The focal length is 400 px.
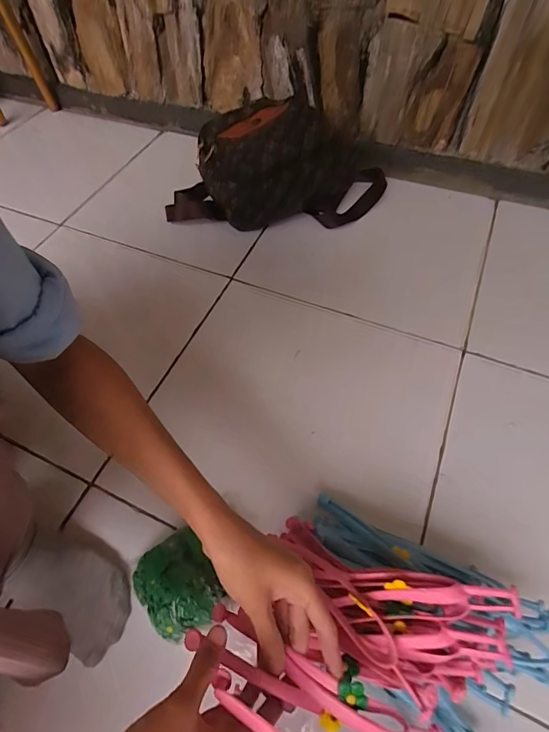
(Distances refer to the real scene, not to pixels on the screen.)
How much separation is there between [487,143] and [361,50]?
0.929 ft

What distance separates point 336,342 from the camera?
639mm

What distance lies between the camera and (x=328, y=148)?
690 millimetres

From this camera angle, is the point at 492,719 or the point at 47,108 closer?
the point at 492,719

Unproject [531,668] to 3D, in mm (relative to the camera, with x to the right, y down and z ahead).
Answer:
(221, 260, 365)

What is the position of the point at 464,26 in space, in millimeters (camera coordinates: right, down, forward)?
(310, -556, 637)

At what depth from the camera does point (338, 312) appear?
0.66 meters

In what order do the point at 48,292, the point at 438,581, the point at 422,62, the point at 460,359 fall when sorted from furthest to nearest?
the point at 422,62, the point at 460,359, the point at 438,581, the point at 48,292

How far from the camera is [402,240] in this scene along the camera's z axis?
2.248 ft

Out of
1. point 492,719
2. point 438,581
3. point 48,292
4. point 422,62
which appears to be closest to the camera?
point 48,292

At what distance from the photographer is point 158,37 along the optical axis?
31.01 inches

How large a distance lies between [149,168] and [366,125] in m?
0.61

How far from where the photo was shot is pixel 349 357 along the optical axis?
62.6 cm

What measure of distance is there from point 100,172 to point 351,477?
109.1 centimetres

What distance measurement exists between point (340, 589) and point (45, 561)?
30.9 centimetres

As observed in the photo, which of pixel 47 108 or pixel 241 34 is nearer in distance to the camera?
pixel 241 34

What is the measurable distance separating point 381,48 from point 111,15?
56.4 cm

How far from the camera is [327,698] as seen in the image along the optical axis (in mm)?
292

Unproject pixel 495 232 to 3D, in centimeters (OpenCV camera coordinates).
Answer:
(45.6, -27.7, 82.7)

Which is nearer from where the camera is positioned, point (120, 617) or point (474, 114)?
point (120, 617)

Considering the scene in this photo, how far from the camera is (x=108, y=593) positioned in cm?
43.2

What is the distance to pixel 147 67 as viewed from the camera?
0.84 meters

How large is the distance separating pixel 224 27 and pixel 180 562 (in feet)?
3.02
